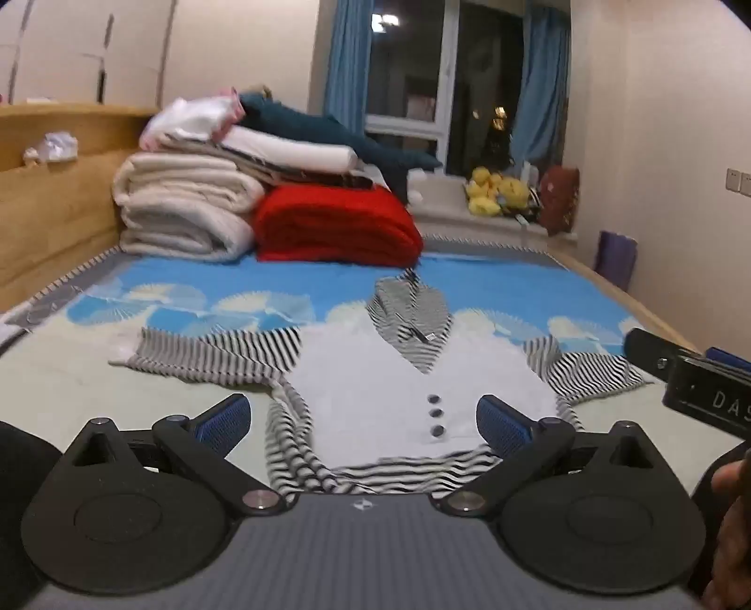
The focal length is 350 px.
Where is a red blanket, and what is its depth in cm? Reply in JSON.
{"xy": [298, 223], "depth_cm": 110.2}
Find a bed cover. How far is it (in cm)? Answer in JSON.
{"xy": [105, 303], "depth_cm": 74.6}
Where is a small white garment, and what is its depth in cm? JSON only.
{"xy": [366, 397], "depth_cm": 53.1}
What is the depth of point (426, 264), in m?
1.292
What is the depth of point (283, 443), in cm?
37.5
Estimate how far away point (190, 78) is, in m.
1.314
